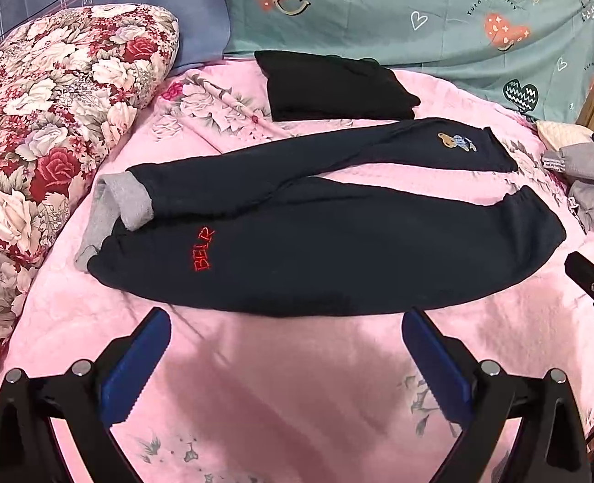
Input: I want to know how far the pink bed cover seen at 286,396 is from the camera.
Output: 19.0cm
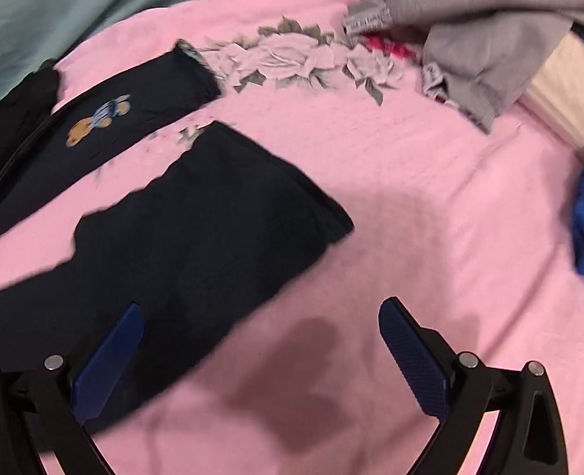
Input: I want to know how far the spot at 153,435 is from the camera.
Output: 11.0cm
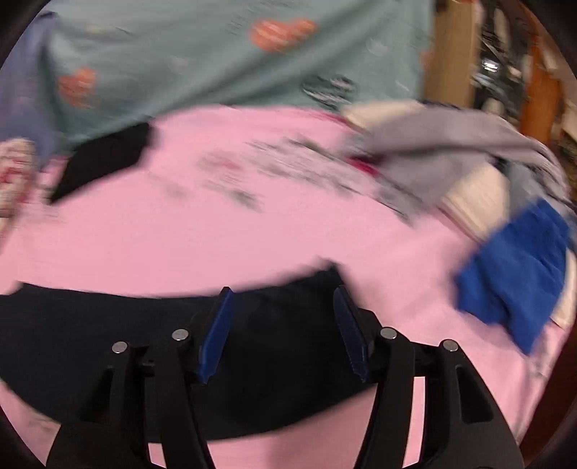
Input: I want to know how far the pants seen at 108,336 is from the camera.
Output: 15.0cm
